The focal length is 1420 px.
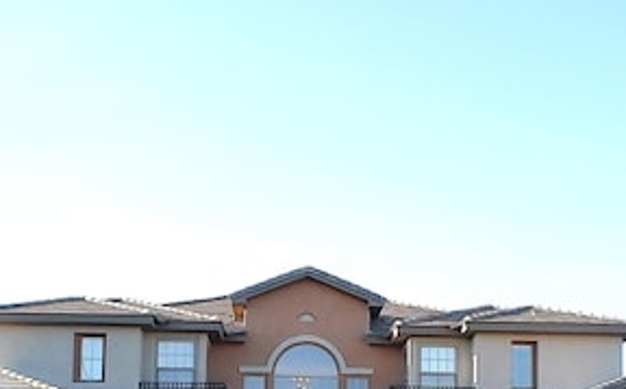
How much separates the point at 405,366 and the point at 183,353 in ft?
18.4

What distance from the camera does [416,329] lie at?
3457 centimetres

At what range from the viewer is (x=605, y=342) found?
112 feet

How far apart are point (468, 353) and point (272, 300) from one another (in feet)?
17.0

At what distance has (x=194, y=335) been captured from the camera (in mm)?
34868

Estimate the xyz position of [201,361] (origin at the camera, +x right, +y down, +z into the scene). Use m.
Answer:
(-2.75, 4.11, 34.75)

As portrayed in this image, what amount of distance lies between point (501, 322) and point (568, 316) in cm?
178

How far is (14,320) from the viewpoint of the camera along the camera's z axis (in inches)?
1318

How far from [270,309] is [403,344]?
11.5 feet

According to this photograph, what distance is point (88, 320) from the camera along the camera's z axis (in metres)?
33.4

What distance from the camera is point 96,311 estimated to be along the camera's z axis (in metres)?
33.6

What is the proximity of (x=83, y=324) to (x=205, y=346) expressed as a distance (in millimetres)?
3125

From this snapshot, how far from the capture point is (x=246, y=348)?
36043 millimetres

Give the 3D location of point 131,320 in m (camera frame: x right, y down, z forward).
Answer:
(-4.28, 2.98, 33.41)

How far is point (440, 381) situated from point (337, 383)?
108 inches

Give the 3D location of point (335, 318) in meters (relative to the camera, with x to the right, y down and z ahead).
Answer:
(0.58, 3.18, 36.29)

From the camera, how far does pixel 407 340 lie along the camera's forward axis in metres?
35.2

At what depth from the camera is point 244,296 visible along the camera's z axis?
35838 millimetres
